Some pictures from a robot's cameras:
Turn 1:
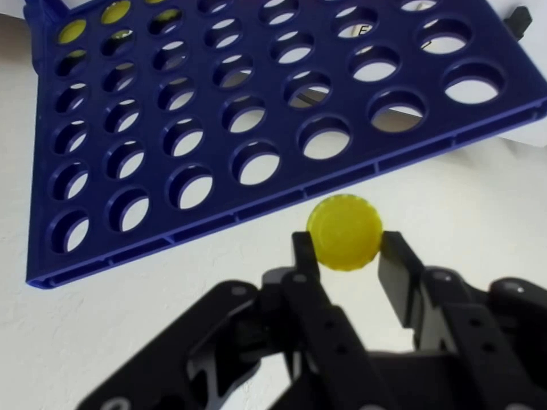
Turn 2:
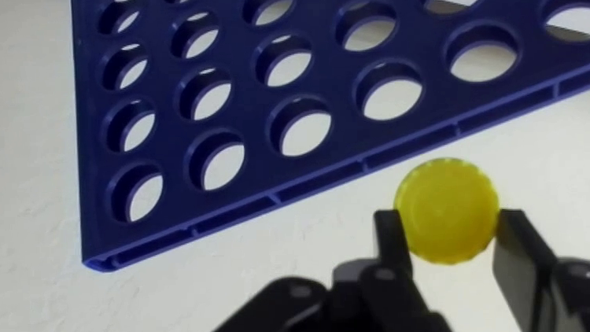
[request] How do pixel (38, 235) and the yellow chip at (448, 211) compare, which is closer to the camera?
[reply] The yellow chip at (448, 211).
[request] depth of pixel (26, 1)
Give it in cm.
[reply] 38.5cm.
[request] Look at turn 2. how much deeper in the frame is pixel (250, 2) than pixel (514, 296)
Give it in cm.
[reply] 10.3cm.
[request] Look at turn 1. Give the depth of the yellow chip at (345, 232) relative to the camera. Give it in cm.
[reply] 16.5cm.
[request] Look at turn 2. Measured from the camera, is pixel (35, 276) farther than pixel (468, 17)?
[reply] Yes.
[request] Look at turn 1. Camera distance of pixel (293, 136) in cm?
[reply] 19.8cm.
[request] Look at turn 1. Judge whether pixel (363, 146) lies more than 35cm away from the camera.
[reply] No.
